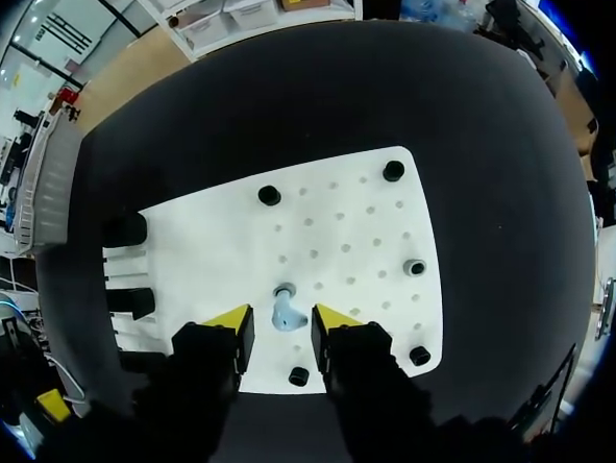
- nearer the camera, the point at 255,332 or the light blue earbud seen at 284,314: the light blue earbud seen at 284,314
- nearer the camera, the point at 260,298 or the point at 125,185: the point at 260,298
- nearer the camera, the board seen at 354,224 or the point at 233,380: the point at 233,380
- nearer the camera, the point at 232,128 or the point at 265,373: the point at 265,373
- the point at 425,116 z-depth: 0.140 m
- distance the light blue earbud seen at 284,314 to the board seen at 354,224: 0.068 m
